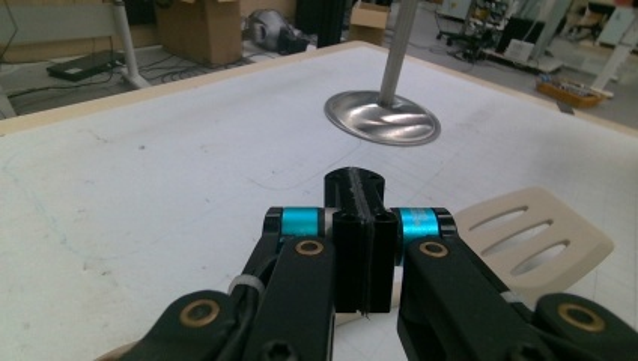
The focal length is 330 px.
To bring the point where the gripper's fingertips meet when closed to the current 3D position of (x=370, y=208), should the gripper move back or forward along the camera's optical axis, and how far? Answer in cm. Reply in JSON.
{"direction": "back", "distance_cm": 3.5}

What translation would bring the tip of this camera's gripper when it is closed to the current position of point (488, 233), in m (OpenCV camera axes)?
(0.109, 0.030, 0.114)

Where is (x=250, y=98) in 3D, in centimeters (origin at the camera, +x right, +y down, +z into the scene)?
(-8.8, -10.5, 41.7)

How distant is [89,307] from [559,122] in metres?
0.592

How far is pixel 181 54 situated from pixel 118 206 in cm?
236.1

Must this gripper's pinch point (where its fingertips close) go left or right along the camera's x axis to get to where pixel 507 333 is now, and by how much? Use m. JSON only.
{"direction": "right", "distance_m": 0.018}

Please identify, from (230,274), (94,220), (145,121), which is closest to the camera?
(230,274)

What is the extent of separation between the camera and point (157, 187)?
265mm

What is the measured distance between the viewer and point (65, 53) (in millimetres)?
1972

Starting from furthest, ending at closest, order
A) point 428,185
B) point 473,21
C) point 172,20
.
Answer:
point 473,21 > point 172,20 > point 428,185

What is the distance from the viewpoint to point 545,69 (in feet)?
9.438

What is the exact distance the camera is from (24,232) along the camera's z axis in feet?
0.705

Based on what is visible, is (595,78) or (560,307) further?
(595,78)

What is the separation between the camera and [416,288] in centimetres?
6.4

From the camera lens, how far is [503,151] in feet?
1.262

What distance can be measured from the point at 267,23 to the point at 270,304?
261.7 cm

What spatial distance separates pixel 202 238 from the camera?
229mm

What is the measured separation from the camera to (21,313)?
17.4cm

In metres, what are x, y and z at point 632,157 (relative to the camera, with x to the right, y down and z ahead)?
(0.402, -0.030, 0.417)

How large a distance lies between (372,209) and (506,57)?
3.596 metres

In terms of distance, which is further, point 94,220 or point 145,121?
point 145,121

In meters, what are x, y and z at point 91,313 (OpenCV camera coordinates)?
(-0.125, 0.073, 0.178)

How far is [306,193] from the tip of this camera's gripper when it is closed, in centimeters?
16.8

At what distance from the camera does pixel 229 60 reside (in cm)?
225.1

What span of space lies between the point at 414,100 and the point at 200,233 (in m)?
0.369

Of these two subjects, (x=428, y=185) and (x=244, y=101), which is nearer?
(x=428, y=185)

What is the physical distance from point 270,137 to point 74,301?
218mm
